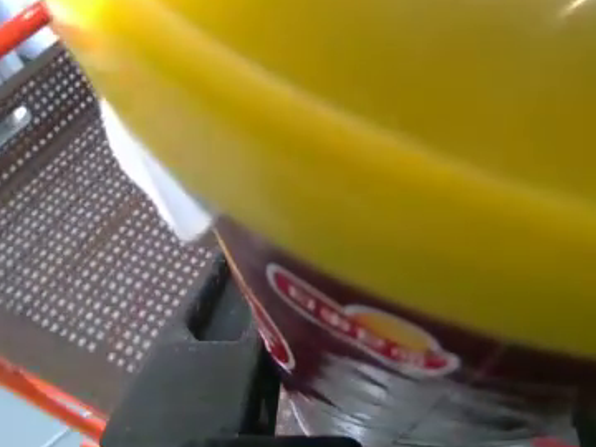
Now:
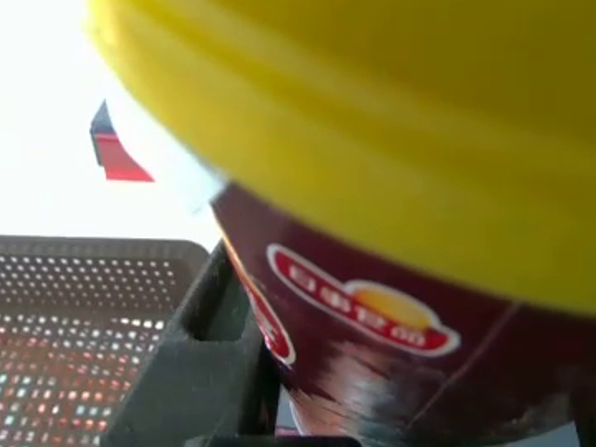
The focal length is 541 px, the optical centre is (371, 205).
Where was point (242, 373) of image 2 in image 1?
on the gripper
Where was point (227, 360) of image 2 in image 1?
on the gripper
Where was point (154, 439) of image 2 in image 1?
on the gripper
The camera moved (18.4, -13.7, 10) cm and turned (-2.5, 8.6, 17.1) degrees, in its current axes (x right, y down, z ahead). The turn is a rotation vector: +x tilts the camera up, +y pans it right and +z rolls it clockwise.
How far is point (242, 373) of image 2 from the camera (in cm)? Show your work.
Same point in image 1: it moves with the camera, so can't triangulate
Depth by eye ≈ 7.6 cm
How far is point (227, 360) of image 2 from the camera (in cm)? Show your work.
Same point in image 1: it moves with the camera, so can't triangulate
Depth by eye ≈ 7.7 cm
